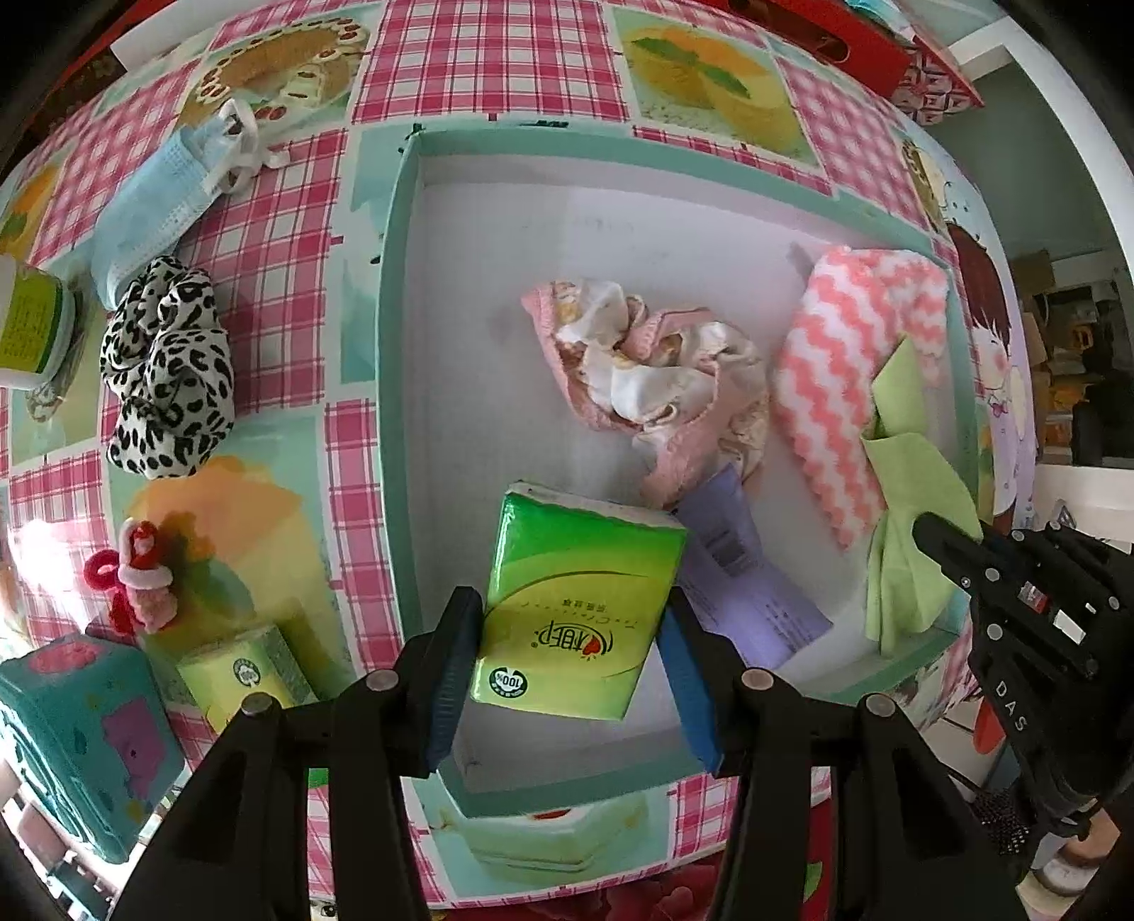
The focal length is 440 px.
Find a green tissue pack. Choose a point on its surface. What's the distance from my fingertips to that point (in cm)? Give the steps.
Where the fingertips would meet: pixel (564, 600), depth ~ 13.1 cm
Green tissue pack: pixel (580, 580), depth ~ 10.3 cm
Ahead = object depth - fingertip depth = 10.3 - 13.1 = -2.8 cm
Right of the fingertips ~ 0.4 cm
Down from the fingertips ~ -1.2 cm
Distance = sqrt(ahead**2 + right**2 + down**2) = sqrt((-2.8)**2 + 0.4**2 + (-1.2)**2) = 3.1 cm
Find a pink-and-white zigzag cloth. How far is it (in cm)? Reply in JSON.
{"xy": [864, 299], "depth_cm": 12.9}
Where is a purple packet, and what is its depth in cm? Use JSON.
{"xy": [742, 599], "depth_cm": 13.7}
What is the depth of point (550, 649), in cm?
10.6
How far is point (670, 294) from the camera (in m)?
0.148
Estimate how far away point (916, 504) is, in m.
0.141
